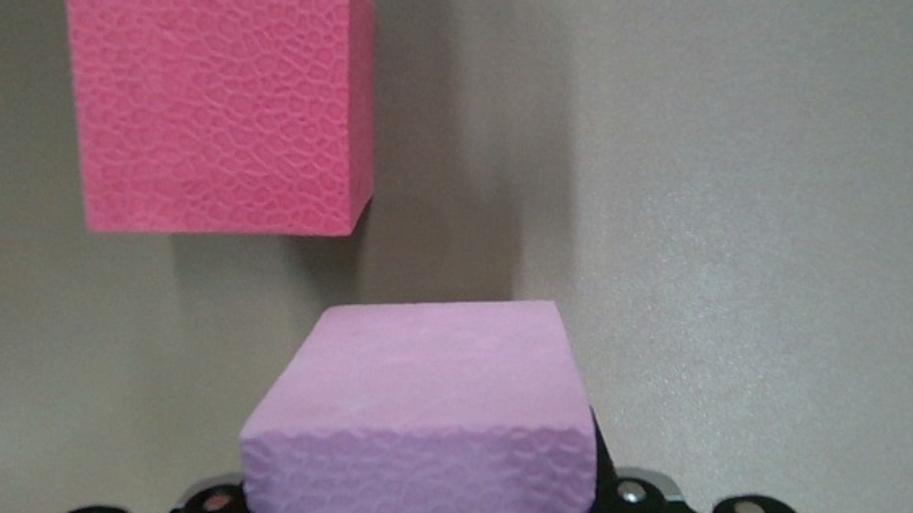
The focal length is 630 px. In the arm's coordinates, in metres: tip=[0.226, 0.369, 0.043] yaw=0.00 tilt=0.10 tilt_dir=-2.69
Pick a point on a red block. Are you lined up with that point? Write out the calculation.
Red block: pixel (211, 94)
Going straight down, the gripper lands at: (441, 429)
Offset right in the image ≈ -0.047 m
Offset up in the image ≈ 0.088 m
Image right, in the arm's axes = (cos(yaw), sin(yaw)) = (cos(0.00), sin(0.00)) = (1.000, 0.000)
Image up, in the arm's axes = (-sin(yaw), cos(yaw)) = (0.000, 1.000)
Move = offset right * image right + offset up * image up = -0.047 * (1.000, 0.000) + 0.088 * (0.000, 1.000) = (-0.047, 0.088) m
Target = tip + move = (0.226, 0.369) + (-0.047, 0.088) = (0.179, 0.457) m
Distance to move = sqrt((-0.047)^2 + 0.088^2) = 0.100 m
Lined up (within 0.02 m)? 0.100 >= 0.02, so no
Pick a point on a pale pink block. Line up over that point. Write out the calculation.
Pale pink block: pixel (421, 434)
Going straight down, the gripper lands at: (441, 429)
Offset right in the image ≈ 0.005 m, ignoring height (the point only appears left of the landing spot because of the viewpoint)
Offset up in the image ≈ 0.029 m
Image right, in the arm's axes = (cos(yaw), sin(yaw)) = (cos(0.00), sin(0.00)) = (1.000, 0.000)
Image up, in the arm's axes = (-sin(yaw), cos(yaw)) = (0.000, 1.000)
Move = offset right * image right + offset up * image up = 0.005 * (1.000, 0.000) + 0.029 * (0.000, 1.000) = (0.005, 0.029) m
Target = tip + move = (0.226, 0.369) + (0.005, 0.029) = (0.231, 0.398) m
Distance to move = sqrt(0.005^2 + 0.029^2) = 0.029 m
Lined up before the move (within 0.02 m)? 0.029 >= 0.02, so no
